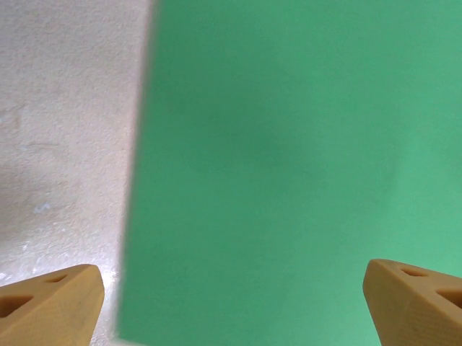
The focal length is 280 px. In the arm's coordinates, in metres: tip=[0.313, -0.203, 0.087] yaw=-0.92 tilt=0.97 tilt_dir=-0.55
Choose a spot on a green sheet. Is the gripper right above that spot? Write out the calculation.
Green sheet: at (299, 158)
Where the gripper would land: (112, 228)
Gap right in the image ~ 0.072 m
Gap up in the image ~ 0.032 m
Image right, in the arm's axes = (cos(yaw), sin(yaw)) = (cos(-0.92), sin(-0.92)) = (0.606, -0.796)
Image up, in the arm's axes = (-sin(yaw), cos(yaw)) = (0.796, 0.606)
Move = gap right * image right + gap up * image up = 0.072 * (0.606, -0.796) + 0.032 * (0.796, 0.606) = (0.069, -0.038) m
Target = tip + move = (0.313, -0.203) + (0.069, -0.038) = (0.382, -0.241) m
Distance to move = sqrt(0.069**2 + (-0.038)**2) = 0.079 m
Lined up (within 0.02 m)? 0.079 >= 0.02, so no
